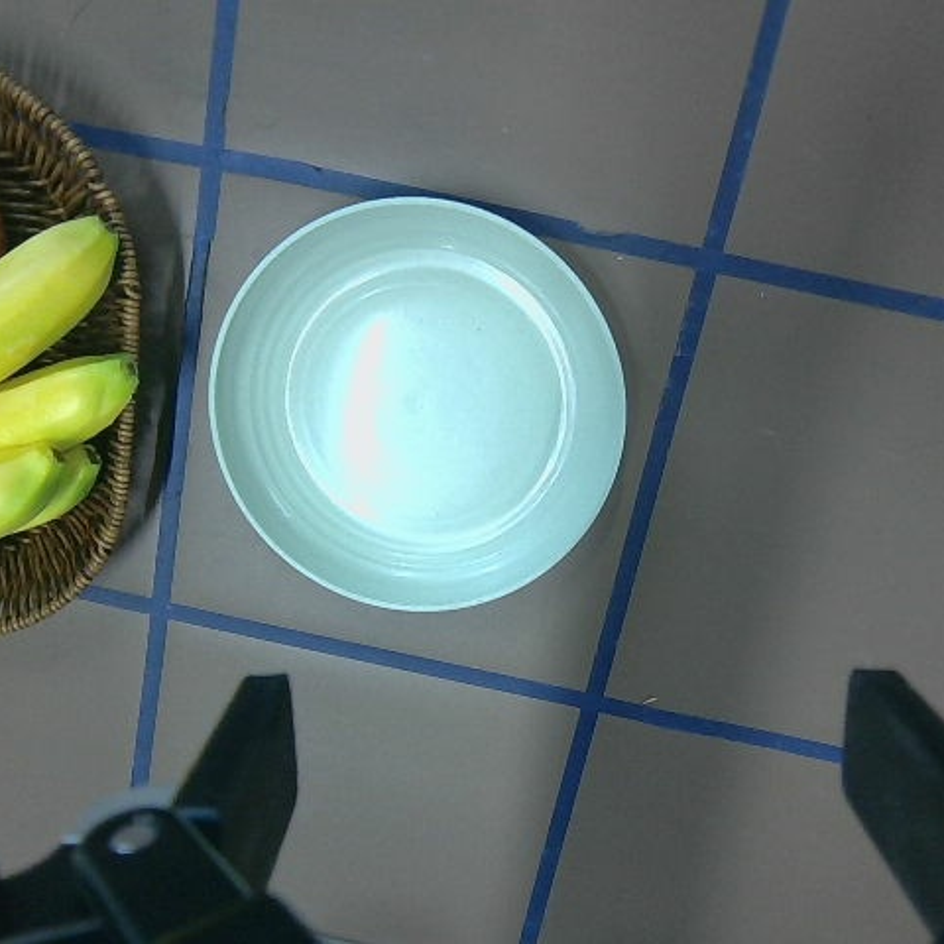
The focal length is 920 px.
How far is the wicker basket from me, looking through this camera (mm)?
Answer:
465
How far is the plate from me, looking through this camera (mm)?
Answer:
448
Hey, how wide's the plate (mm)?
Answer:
197
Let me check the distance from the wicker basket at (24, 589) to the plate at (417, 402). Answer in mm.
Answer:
222
